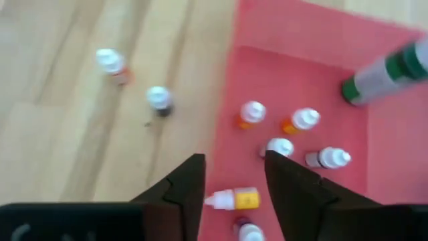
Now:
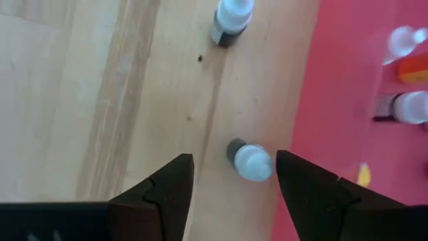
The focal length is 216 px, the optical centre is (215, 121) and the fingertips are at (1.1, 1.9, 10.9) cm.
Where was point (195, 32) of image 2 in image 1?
[145, 108]
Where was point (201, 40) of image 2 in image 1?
[149, 113]
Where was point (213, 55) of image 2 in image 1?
[156, 122]
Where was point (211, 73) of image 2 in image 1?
[154, 133]
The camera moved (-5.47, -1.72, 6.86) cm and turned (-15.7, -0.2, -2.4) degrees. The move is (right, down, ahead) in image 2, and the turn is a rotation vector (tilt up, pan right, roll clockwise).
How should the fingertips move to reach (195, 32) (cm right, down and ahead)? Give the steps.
Match in image 1: (145, 108)
Lens distortion: small
Without the rotation = (145, 108) rotated by (15.7, 0.2, 2.4) degrees = (144, 43)
Parallax in x = 144 - 195 = -51 px
Pixels from centre = 144 - 215 = -71 px
Depth = (focal length * move right - pixels from centre * move ahead) / parallax = (216 * (-5.47) - (-71) * 6.86) / (-51) = (-1181.52 - (-487.06)) / (-51) = -694.46 / (-51) = 13.6 cm
Right of the camera = (x - centre x) * depth / focal length = (195 - 215) * 13.6 / 216 = -1.3 cm
Down from the camera = (y - centre y) * depth / focal length = (32 - 121) * 13.6 / 216 = -5.6 cm
From the fingertips = (right, down, depth) - fingertips = (-1.3, -5.6, 13.6) - (1.1, 1.9, 10.9) = (-2.4, -7.5, 2.7) cm
Between the fingers? no
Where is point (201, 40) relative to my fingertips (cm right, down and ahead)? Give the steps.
Match in image 1: (149, 113)
Lens distortion: small
Without the rotation = (149, 113) rotated by (15.7, 0.2, 2.4) degrees = (148, 49)
Parallax in x = 148 - 201 = -53 px
Pixels from centre = 148 - 215 = -67 px
Depth = (focal length * move right - pixels from centre * move ahead) / parallax = (216 * (-5.47) - (-67) * 6.86) / (-53) = (-1181.52 - (-459.62)) / (-53) = -721.9 / (-53) = 13.6 cm
Right of the camera = (x - centre x) * depth / focal length = (201 - 215) * 13.6 / 216 = -0.9 cm
Down from the camera = (y - centre y) * depth / focal length = (40 - 121) * 13.6 / 216 = -5.1 cm
From the fingertips = (right, down, depth) - fingertips = (-0.9, -5.1, 13.6) - (1.1, 1.9, 10.9) = (-2.0, -7.0, 2.7) cm
Between the fingers? no
